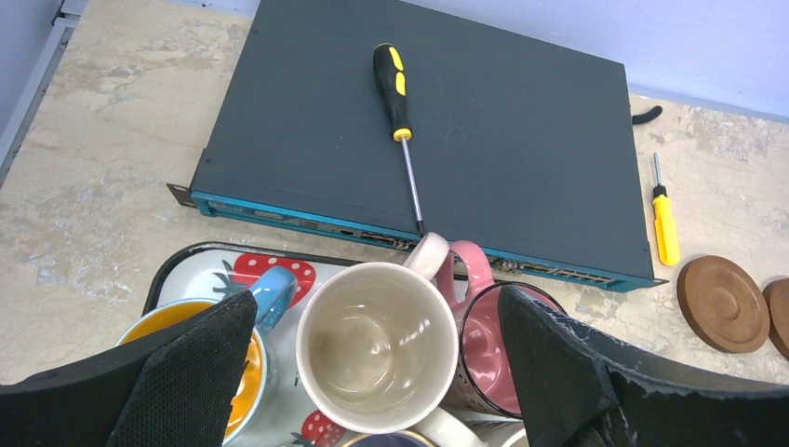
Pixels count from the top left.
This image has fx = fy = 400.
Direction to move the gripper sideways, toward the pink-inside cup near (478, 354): right.
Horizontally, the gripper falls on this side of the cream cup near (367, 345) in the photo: right
